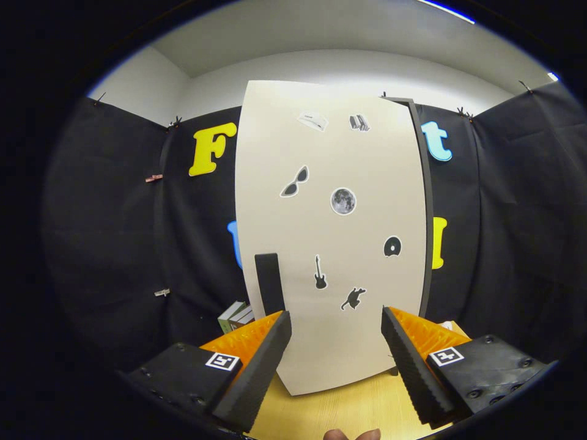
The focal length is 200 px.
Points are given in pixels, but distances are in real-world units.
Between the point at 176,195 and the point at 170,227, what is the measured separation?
19.7 cm

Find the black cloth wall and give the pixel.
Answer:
(115,245)

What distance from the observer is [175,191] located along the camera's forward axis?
38.33 inches

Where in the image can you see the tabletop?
(341, 409)

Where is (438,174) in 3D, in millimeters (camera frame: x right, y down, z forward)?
(675, -265, 754)

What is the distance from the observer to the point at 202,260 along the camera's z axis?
912 mm

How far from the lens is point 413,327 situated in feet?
0.297

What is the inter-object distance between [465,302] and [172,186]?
1814mm

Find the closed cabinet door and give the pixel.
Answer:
(332, 245)

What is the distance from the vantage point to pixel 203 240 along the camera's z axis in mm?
942

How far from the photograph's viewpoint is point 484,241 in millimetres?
654

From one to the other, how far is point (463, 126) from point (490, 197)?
48.6 cm

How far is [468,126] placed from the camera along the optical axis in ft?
2.199

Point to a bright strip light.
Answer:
(446, 10)

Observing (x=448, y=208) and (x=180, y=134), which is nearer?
(x=448, y=208)

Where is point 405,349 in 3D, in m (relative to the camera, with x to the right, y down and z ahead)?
(0.055, 0.080, 0.073)

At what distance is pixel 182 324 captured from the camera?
884 mm

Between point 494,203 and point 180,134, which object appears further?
point 180,134

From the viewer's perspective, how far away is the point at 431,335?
0.244ft

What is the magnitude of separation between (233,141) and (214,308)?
1008 millimetres
